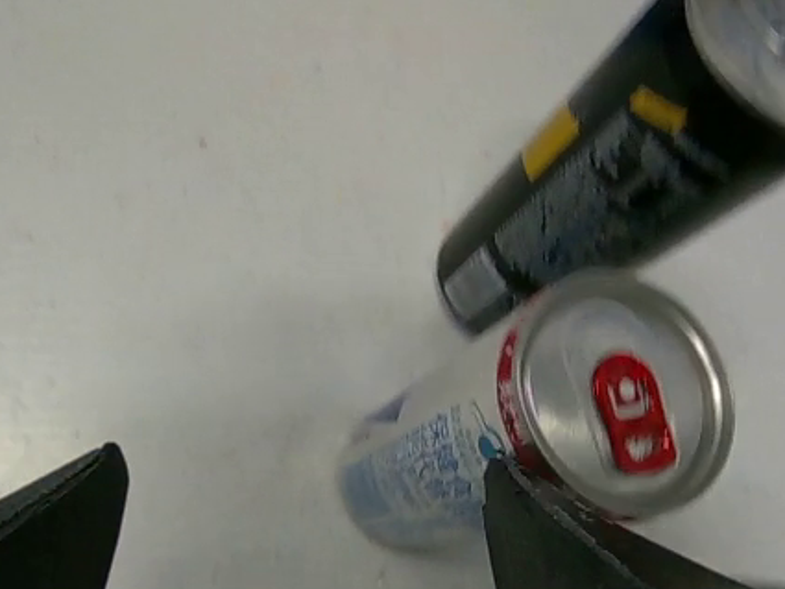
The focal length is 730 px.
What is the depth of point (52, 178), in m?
0.266
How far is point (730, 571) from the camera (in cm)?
29.6
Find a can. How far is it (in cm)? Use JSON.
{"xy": [743, 74], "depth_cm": 16.0}
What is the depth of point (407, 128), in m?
0.310
